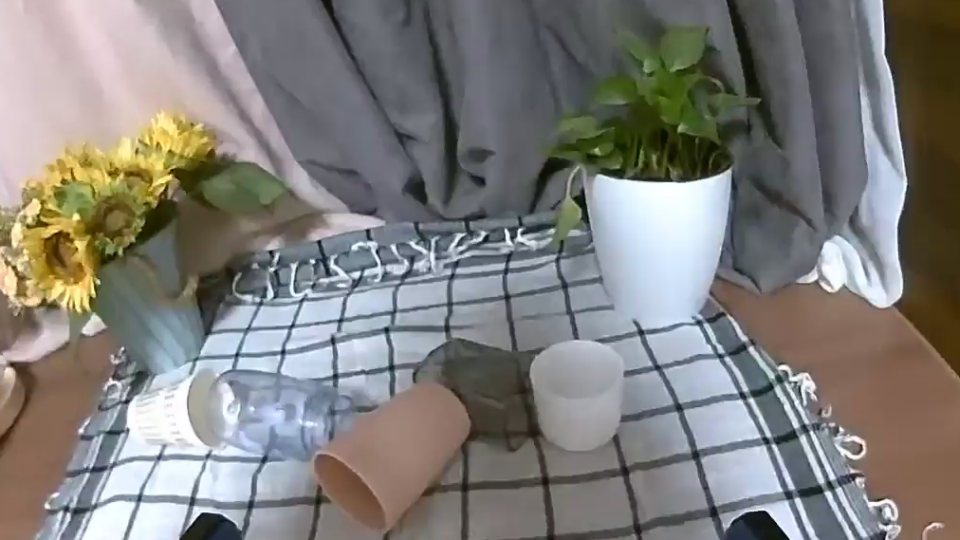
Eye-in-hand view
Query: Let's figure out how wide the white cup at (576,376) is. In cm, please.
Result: 6.2
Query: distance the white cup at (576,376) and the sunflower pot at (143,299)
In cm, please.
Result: 44.7
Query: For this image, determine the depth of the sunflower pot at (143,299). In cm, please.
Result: 54.0
